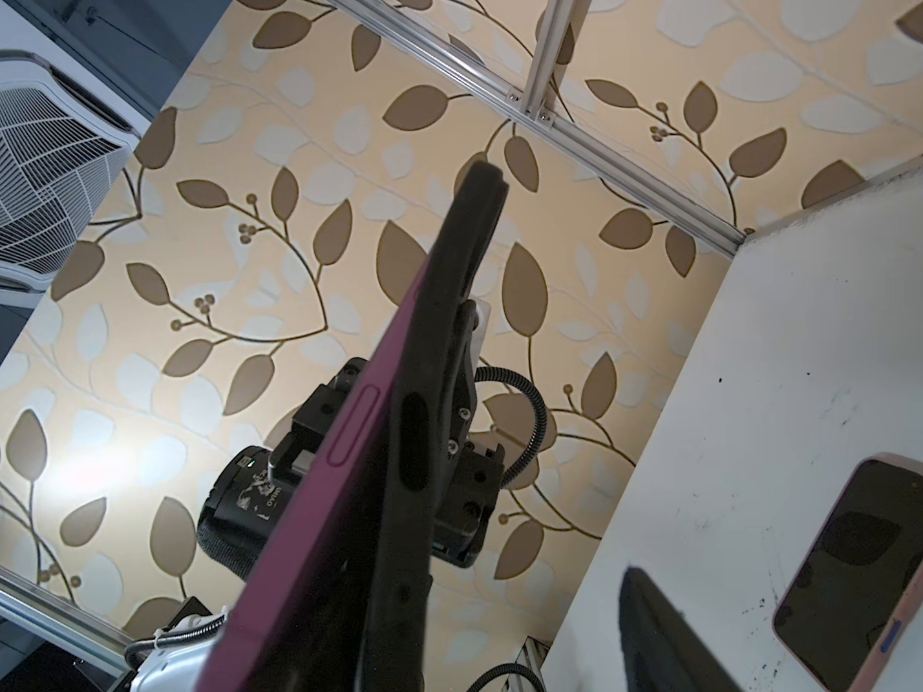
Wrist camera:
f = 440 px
Which border of the frame, left or right, lies furthest from the pink-rimmed phone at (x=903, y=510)? -> Left
If this photo were placed immediately to the right of another photo, would the pink-rimmed phone be closer to the join than to this photo's outer edge? -> No
